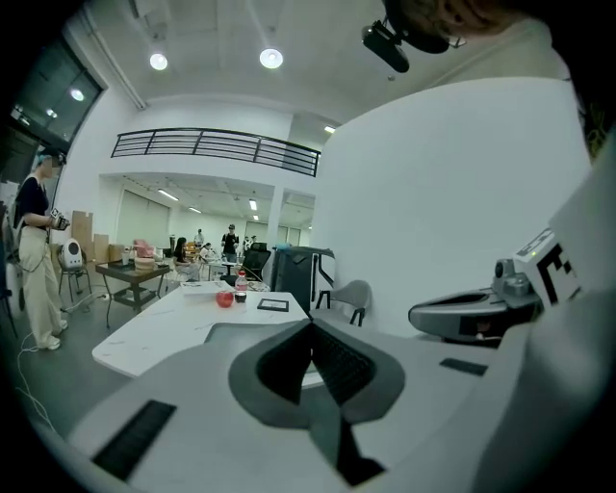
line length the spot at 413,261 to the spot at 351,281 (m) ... 0.71
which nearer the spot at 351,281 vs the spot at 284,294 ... spot at 284,294
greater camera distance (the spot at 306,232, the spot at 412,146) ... spot at 306,232
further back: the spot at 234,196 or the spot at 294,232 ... spot at 294,232
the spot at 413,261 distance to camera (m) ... 0.95
